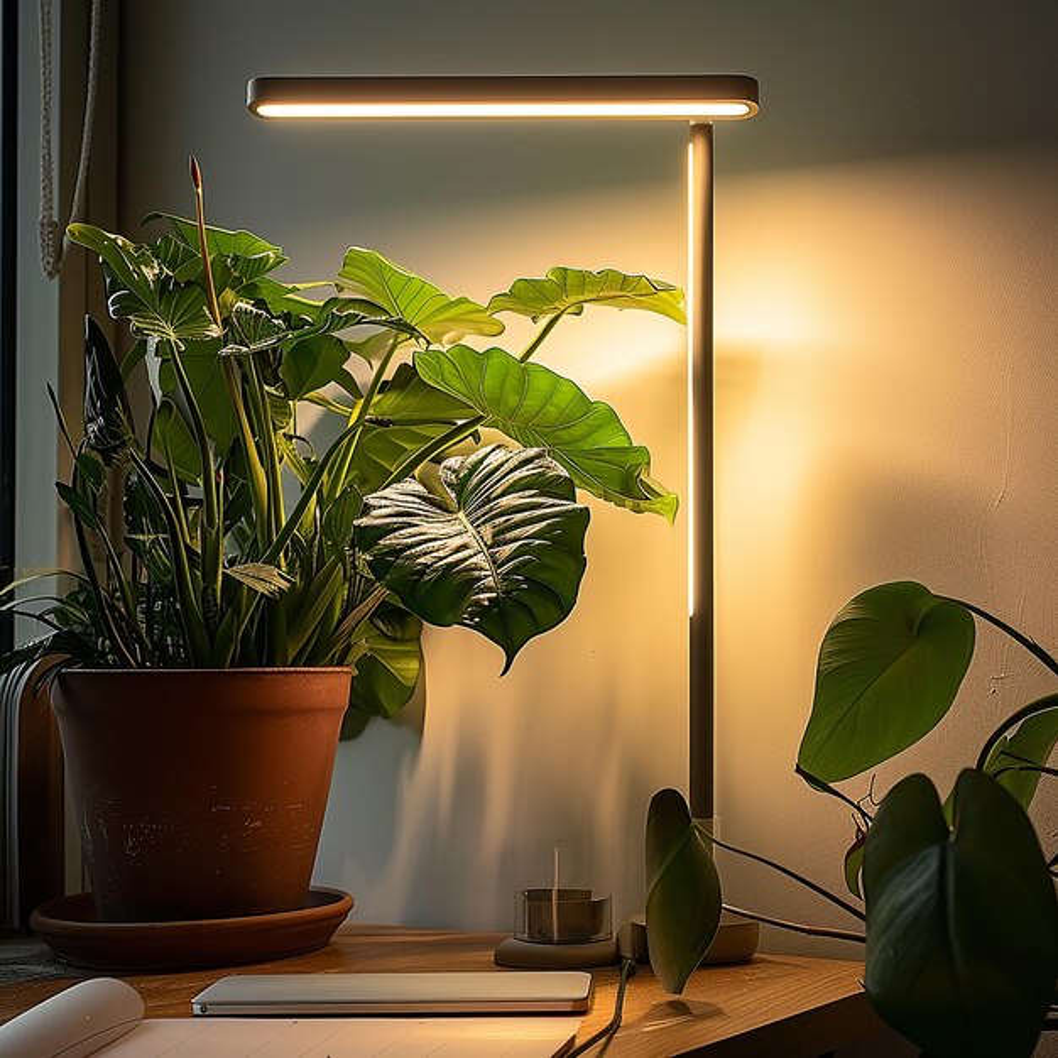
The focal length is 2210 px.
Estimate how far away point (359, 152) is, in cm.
198.2
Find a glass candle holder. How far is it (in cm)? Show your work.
Position in the image: (561, 916)
Edge pixels: (514, 915), (610, 918)
Span in pixels = √((610 − 514)² + (918 − 915)²) = 96 px
True span ≈ 7.2 cm
Depth = focal length × true span / span in pixels = 2210 × 7.2 / 96 = 165.8 cm
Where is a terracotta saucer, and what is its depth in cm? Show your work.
Position in the image: (188, 935)
Edge pixels: (43, 938), (343, 918)
Span in pixels = √((343 − 43)² + (938 − 918)²) = 301 px
True span ≈ 22.1 cm
Depth = focal length × true span / span in pixels = 2210 × 22.1 / 301 = 162.3 cm
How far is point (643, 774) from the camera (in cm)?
182.3
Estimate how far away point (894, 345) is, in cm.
175.1
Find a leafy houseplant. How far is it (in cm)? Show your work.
Position in the image: (316, 512)
Edge pixels: (7, 659), (681, 299)
Span in pixels = √((681 − 7)² + (659 − 299)²) = 764 px
True span ≈ 59.2 cm
Depth = focal length × true span / span in pixels = 2210 × 59.2 / 764 = 171.2 cm
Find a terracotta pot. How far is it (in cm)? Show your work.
Position in the image: (198, 785)
Edge pixels: (80, 822), (337, 744)
Span in pixels = √((337 − 80)² + (822 − 744)²) = 269 px
True span ≈ 19.9 cm
Depth = focal length × true span / span in pixels = 2210 × 19.9 / 269 = 163.5 cm
